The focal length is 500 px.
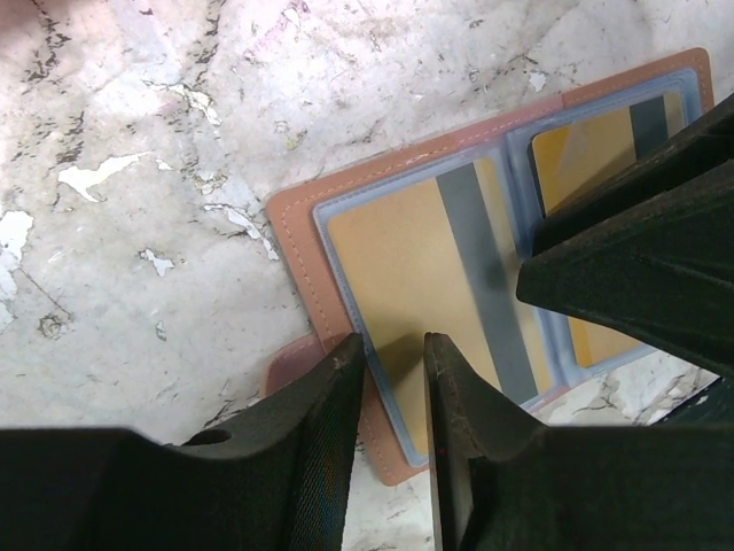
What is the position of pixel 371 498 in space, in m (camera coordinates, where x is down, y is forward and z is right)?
(0.077, 0.171, 0.002)

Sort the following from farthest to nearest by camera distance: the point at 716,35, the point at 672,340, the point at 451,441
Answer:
the point at 716,35 > the point at 672,340 > the point at 451,441

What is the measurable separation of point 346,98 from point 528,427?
4.09 inches

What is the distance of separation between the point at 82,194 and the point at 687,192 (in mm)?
145

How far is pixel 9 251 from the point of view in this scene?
12.9cm

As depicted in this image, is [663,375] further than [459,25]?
Yes

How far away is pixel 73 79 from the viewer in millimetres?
125

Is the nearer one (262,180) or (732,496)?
(732,496)

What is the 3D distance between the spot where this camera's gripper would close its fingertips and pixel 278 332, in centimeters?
3.4

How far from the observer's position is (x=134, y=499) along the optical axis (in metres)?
0.036

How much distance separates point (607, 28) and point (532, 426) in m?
0.144

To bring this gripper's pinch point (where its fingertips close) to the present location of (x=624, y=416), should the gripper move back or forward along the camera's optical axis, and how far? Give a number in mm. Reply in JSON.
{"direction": "forward", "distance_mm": 47}

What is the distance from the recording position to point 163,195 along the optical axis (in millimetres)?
135

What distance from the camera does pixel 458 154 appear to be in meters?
0.150

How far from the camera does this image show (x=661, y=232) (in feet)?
0.364

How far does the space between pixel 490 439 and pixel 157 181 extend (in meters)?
0.107

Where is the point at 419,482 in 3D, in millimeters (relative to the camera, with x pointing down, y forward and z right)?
(74, 175, 19)

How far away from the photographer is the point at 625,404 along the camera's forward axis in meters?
0.195

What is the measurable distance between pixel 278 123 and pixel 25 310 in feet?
0.260

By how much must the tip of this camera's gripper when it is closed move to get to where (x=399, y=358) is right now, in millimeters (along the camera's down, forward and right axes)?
(6, 8, 2)

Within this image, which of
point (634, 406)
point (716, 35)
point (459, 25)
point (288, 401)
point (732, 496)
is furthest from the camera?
point (634, 406)

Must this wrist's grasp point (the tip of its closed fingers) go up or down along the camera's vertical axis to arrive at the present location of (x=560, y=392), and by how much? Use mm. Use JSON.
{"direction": "down", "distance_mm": 23}

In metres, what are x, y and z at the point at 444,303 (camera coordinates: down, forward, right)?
(0.009, 0.157, 0.025)

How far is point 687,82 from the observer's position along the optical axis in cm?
16.6

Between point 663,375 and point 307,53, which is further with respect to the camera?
point 663,375

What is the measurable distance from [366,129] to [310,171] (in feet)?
0.067

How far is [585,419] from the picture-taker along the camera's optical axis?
0.624 feet
